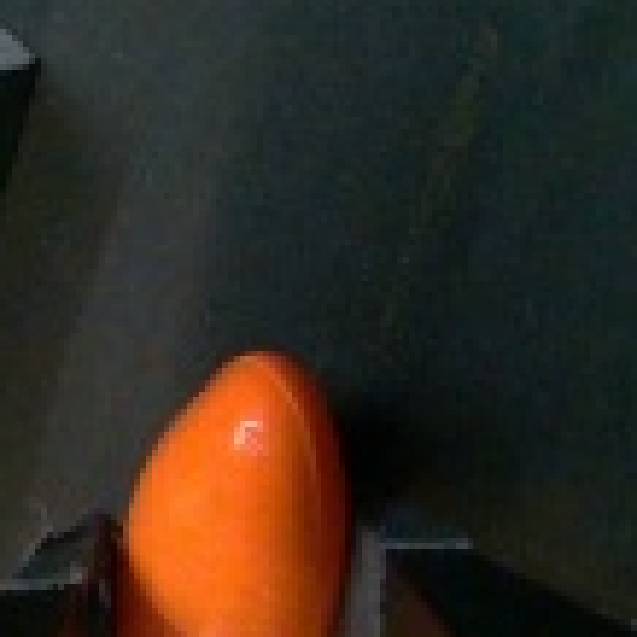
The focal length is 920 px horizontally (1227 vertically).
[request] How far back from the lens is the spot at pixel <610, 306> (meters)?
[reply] 0.134 meters
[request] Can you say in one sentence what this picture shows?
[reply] It shows a shiny orange object with a rounded tip between dark pieces at the bottom of the view, against a dark surface.
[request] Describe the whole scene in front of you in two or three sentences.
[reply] A glossy, bright orange object with a rounded, tapering top rises from the bottom edge of the view, left of centre. Dark, angular pieces sit on either side of it at the bottom, and another dark piece shows at the upper left. Behind them is a dark, greyish surface with a faint yellowish-brown streak at the upper right.
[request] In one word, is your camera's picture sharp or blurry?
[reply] Blurry
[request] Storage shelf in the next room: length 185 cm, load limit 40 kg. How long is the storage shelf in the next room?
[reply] 185 cm
